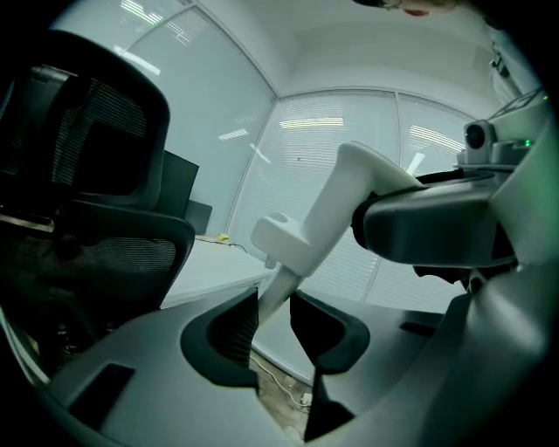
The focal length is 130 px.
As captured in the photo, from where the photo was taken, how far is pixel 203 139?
761mm

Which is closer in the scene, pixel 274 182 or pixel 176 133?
pixel 176 133

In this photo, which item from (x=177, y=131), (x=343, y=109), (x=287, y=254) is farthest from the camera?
(x=343, y=109)

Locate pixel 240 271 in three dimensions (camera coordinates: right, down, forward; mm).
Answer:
(-192, 261, 667)

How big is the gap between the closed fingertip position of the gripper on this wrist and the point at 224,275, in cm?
55.9

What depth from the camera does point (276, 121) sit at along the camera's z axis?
111.0 centimetres

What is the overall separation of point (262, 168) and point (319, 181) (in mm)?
520

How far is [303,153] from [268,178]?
0.34m

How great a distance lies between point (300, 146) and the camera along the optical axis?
0.94m

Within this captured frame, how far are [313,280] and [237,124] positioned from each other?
131.1cm

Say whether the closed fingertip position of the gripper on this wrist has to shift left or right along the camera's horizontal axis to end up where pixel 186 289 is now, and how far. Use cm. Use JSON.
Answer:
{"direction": "left", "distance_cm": 31.6}

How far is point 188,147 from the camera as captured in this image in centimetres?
70.4

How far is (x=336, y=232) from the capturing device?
6.5 centimetres

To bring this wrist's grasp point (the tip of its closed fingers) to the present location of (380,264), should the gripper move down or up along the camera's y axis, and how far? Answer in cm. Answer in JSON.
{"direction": "down", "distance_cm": 17.4}

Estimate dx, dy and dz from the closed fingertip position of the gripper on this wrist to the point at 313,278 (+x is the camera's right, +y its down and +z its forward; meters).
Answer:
(0.215, 0.290, 0.650)

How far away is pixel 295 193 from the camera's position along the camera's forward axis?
90.2 centimetres

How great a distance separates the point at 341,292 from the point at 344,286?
4.3cm

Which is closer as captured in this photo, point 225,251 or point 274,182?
point 225,251

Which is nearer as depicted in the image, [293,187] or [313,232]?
[313,232]

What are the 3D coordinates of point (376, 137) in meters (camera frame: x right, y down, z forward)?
(0.671, -0.576, 0.666)

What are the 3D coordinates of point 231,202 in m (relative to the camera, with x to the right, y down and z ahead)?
(-0.401, -0.181, 1.140)

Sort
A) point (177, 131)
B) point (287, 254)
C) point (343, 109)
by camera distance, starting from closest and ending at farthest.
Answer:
point (287, 254)
point (177, 131)
point (343, 109)

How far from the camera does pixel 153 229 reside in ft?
0.56

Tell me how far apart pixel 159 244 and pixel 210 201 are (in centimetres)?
86.8

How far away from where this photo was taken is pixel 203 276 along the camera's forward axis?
49.4cm

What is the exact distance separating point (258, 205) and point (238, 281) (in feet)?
2.08

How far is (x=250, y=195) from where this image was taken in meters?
1.11
